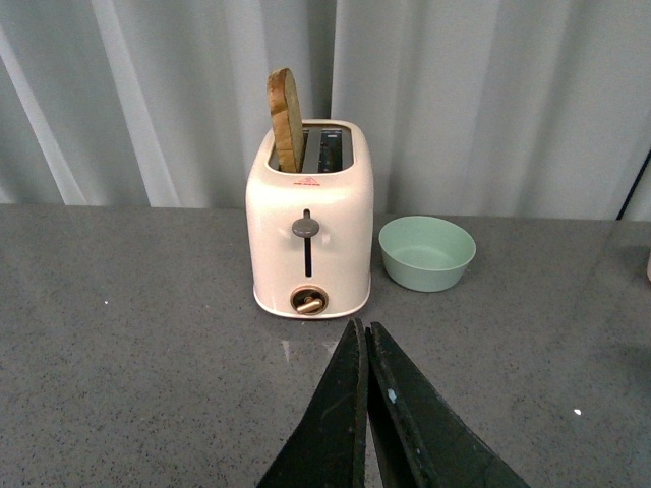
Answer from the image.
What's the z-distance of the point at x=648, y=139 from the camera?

575 millimeters

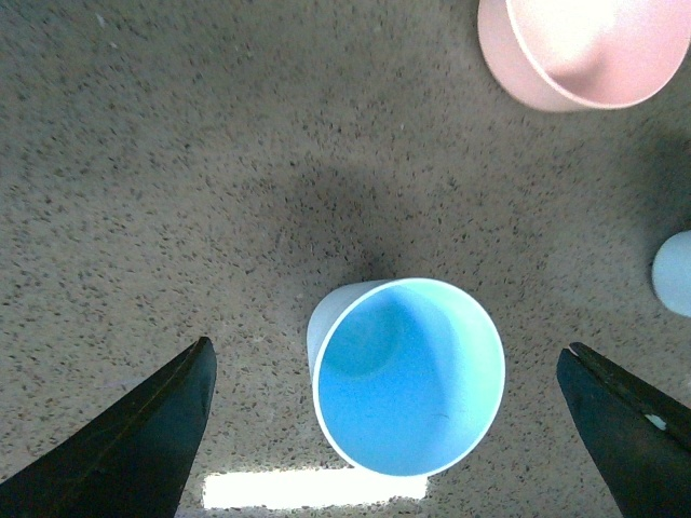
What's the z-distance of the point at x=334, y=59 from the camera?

232 millimeters

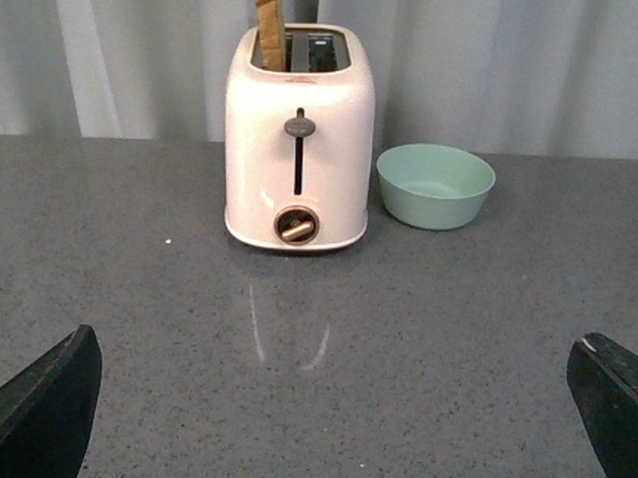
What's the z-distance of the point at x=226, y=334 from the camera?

458 millimeters

